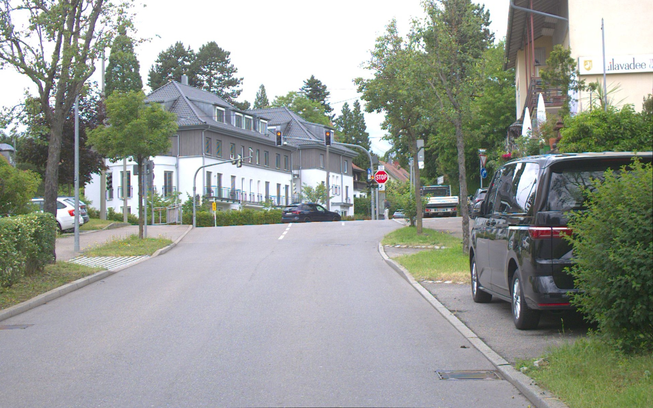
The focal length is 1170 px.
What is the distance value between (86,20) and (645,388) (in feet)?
56.3

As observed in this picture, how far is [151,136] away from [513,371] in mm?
24343

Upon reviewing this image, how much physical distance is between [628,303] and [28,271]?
1246 cm

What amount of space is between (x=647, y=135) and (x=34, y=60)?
13.0 meters

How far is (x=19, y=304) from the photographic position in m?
16.8

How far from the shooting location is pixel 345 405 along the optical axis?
335 inches

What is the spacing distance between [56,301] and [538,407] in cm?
1054

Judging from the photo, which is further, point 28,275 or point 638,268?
point 28,275

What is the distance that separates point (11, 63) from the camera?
21571 mm

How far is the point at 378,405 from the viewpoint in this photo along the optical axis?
8.48m

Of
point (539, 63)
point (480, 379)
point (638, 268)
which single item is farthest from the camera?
point (539, 63)

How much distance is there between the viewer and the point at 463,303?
15940 millimetres

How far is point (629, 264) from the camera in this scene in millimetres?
8789

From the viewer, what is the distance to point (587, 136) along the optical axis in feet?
83.4

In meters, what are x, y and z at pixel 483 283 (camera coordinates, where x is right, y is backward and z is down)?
(2.15, -15.72, 1.13)

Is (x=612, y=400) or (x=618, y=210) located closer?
(x=612, y=400)

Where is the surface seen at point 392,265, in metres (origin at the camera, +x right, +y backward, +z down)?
(1.43, -24.41, 1.37)

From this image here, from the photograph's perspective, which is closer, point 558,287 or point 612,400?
point 612,400

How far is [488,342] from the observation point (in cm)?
1192

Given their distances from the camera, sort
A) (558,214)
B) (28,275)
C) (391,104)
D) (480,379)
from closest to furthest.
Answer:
1. (480,379)
2. (558,214)
3. (28,275)
4. (391,104)

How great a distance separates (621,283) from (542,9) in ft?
119

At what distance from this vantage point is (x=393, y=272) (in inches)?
877

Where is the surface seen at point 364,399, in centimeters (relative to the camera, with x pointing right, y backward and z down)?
(30, -883, 150)
